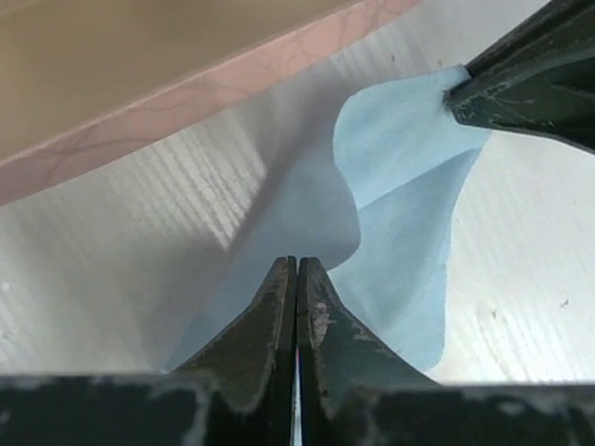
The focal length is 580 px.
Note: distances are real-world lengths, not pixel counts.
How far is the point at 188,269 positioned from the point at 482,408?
149 millimetres

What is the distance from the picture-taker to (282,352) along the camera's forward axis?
0.286 feet

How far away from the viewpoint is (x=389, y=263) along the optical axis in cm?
20.0

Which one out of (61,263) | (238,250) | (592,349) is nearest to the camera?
(61,263)

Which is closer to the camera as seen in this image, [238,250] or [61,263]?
[61,263]

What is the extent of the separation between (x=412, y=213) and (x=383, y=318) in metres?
0.04

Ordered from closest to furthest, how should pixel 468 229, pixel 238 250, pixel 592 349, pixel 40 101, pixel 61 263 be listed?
pixel 40 101
pixel 61 263
pixel 238 250
pixel 468 229
pixel 592 349

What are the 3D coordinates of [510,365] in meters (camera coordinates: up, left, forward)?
(-0.057, -0.086, 0.233)

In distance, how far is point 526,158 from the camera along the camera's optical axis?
0.23m

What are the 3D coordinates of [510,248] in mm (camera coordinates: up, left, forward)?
(-10, -85, 229)

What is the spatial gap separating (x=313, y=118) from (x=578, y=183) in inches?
5.02

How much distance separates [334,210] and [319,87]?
0.04 metres

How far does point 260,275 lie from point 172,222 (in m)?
0.03

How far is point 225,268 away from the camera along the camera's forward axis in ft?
0.59

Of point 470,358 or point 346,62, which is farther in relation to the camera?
point 470,358

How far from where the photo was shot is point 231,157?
178 mm

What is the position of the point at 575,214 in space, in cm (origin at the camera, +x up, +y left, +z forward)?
(0.4, -11.8, 24.3)

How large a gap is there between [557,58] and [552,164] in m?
0.12

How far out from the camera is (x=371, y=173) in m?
0.19

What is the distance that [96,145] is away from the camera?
0.11m

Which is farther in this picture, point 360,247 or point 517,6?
point 517,6

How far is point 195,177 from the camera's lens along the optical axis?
0.17 metres

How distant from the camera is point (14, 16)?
146mm
